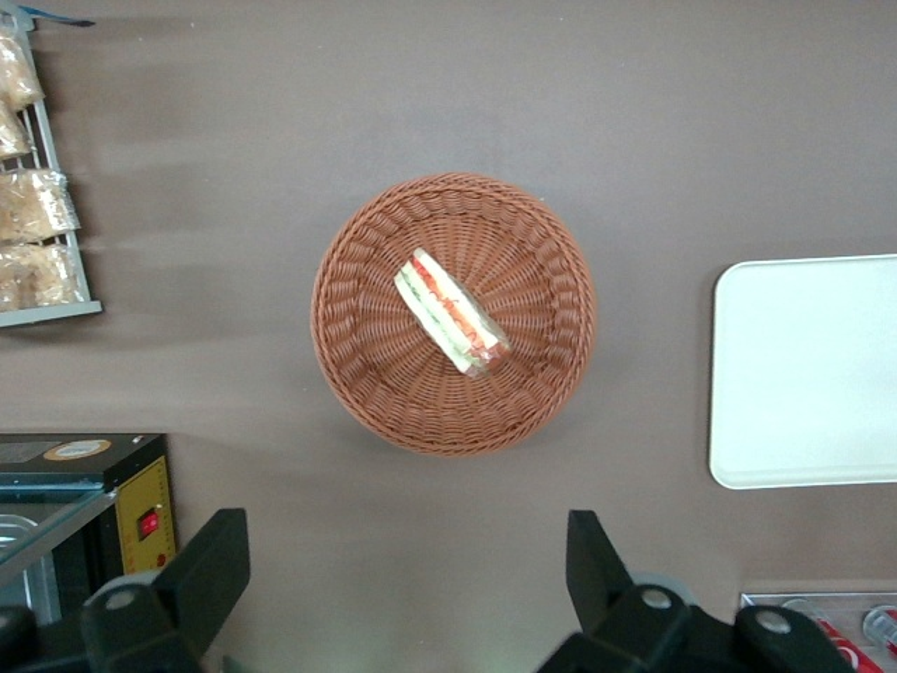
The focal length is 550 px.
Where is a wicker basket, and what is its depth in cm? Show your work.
Position in the image: (349, 370)
Edges: (311, 314), (594, 314)
Size in the image = 594 - 311 = 283 px
Actual size: about 29.1 cm
Distance from the camera = focal length * actual size / size in the image = 550 * 29.1 / 283 = 56.6 cm
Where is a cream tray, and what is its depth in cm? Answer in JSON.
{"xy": [805, 370], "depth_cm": 61.7}
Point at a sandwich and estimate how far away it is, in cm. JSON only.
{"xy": [452, 311], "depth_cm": 51.2}
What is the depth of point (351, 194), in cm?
59.4
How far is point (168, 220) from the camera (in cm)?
60.1
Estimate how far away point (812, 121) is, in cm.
57.3
